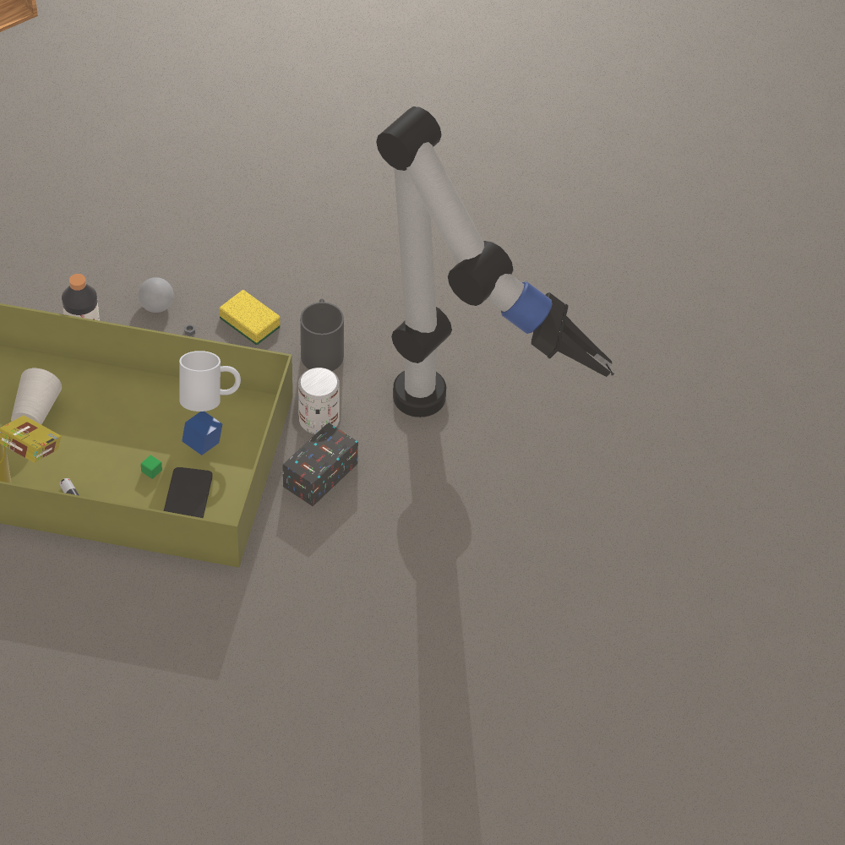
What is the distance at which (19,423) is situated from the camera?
4.62 meters

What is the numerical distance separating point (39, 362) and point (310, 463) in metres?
0.59

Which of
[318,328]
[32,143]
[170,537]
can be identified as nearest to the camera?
[170,537]

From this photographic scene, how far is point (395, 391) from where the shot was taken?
4.79m

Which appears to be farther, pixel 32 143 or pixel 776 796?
pixel 32 143

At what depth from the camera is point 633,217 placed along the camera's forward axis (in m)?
5.13

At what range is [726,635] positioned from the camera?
4.51 meters

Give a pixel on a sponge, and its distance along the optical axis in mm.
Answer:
[249,317], 4899 mm

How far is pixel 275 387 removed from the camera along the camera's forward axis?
15.758 ft

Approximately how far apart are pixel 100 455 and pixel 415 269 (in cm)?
68.5

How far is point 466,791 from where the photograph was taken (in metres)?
4.30

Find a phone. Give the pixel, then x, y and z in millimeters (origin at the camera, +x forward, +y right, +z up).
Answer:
(188,492), at (4660, -418, -125)

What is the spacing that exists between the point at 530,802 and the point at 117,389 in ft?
3.74

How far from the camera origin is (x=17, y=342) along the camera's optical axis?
4.86 metres

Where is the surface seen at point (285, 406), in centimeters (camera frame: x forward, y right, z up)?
(475.3, -25.1, 3.0)

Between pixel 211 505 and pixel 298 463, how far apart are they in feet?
0.57

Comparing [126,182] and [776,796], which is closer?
[776,796]

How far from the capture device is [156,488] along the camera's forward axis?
4673 mm

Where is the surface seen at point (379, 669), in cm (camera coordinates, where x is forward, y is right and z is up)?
(444.4, -7.3, -42.2)
